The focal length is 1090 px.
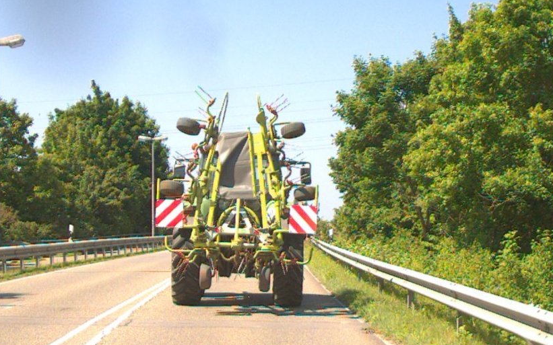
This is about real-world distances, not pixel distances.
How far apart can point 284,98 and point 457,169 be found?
13.8 metres

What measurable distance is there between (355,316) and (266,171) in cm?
258

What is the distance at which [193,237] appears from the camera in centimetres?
1688

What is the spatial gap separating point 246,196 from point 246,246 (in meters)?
0.93

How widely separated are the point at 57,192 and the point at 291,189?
54.6 meters

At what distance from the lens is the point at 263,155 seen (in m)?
18.9

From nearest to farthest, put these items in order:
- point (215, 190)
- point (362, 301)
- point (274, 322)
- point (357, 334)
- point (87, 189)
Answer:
point (357, 334)
point (274, 322)
point (215, 190)
point (362, 301)
point (87, 189)

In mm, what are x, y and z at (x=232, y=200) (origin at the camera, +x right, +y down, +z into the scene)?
(-713, 436, 17347)

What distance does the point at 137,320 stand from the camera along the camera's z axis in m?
15.7

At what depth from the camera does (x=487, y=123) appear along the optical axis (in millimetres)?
27785

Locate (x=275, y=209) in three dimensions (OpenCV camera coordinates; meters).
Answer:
(-0.03, 0.60, 18.39)

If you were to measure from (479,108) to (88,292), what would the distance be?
11834 millimetres

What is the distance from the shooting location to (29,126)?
6421 cm

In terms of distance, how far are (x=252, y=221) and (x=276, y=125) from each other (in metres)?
1.53

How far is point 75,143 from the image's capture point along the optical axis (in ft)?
256

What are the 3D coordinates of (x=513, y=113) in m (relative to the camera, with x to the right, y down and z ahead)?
(6.58, -1.56, 30.46)

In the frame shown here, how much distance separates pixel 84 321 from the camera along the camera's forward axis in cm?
1540

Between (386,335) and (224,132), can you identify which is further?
(224,132)

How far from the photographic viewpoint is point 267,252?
16964mm

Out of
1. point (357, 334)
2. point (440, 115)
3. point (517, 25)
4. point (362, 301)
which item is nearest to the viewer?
point (357, 334)

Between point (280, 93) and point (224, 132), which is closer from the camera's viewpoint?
point (224, 132)

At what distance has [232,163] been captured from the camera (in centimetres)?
1643

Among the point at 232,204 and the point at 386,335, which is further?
the point at 232,204
